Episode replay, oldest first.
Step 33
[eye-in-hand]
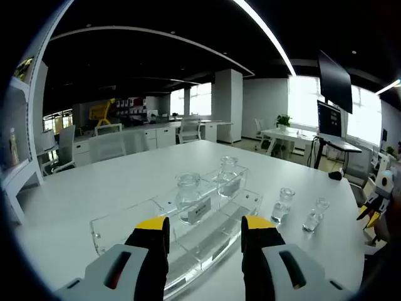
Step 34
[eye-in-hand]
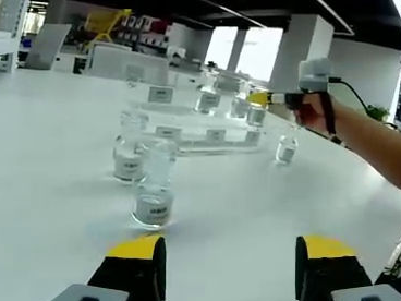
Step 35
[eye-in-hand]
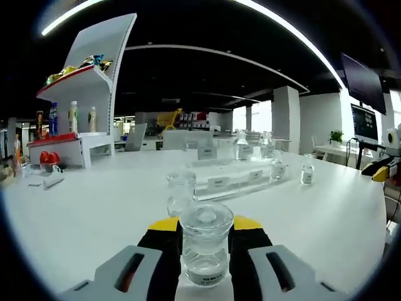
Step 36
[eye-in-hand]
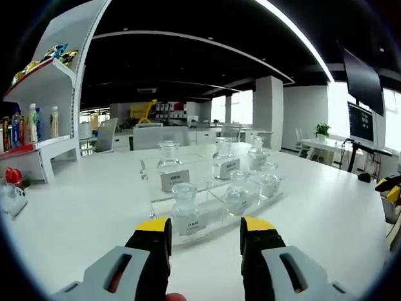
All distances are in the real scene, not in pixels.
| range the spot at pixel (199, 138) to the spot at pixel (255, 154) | 217.0 cm |
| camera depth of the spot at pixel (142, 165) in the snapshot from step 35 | 55.8 cm |
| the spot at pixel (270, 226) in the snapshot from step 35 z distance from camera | 17.5 cm |
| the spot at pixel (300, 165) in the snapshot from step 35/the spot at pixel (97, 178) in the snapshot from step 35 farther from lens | The spot at pixel (300, 165) in the snapshot from step 35 |
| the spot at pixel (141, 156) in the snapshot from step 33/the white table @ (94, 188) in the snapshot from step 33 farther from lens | The spot at pixel (141, 156) in the snapshot from step 33 |
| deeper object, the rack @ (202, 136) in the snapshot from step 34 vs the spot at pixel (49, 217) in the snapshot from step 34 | The rack @ (202, 136) in the snapshot from step 34 |
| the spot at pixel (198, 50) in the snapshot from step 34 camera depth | 529.2 cm |
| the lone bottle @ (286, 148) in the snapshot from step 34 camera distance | 51.3 cm |
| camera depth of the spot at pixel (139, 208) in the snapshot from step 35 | 23.0 cm |
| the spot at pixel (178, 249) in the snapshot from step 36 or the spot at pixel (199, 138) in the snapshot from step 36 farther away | The spot at pixel (199, 138) in the snapshot from step 36 |
